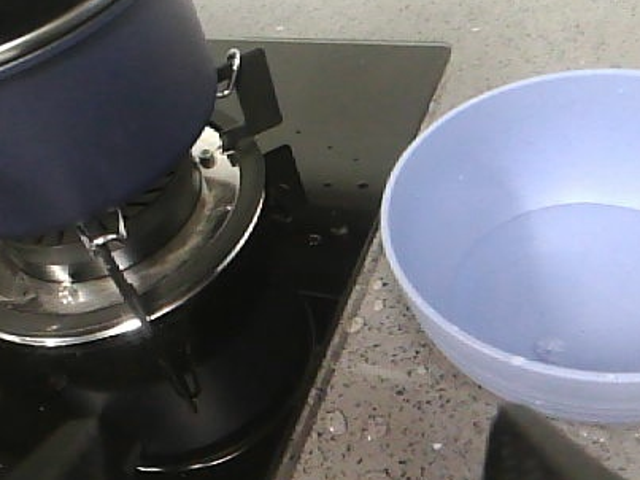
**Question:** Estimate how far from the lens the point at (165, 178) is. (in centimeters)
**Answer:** That's 37.0 cm.

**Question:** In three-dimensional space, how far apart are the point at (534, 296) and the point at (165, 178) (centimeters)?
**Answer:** Looks like 17.7 cm.

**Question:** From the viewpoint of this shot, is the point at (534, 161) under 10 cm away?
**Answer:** nope

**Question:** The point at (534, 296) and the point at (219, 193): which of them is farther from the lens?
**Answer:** My answer is the point at (219, 193).

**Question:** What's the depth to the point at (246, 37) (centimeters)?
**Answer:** That's 52.9 cm.

